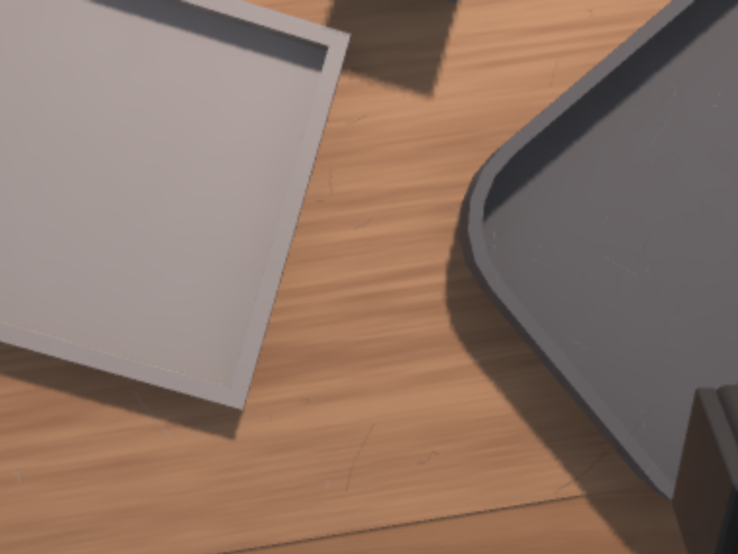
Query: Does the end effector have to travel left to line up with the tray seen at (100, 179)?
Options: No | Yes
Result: Yes
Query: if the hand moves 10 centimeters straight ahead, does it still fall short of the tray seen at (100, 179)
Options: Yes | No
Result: Yes
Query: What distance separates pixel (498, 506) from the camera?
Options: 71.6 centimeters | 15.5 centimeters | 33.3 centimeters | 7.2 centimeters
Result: 33.3 centimeters
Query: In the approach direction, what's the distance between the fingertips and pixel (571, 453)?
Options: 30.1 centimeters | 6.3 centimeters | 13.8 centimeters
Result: 13.8 centimeters
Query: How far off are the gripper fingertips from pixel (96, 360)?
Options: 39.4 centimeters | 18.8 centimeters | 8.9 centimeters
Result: 18.8 centimeters
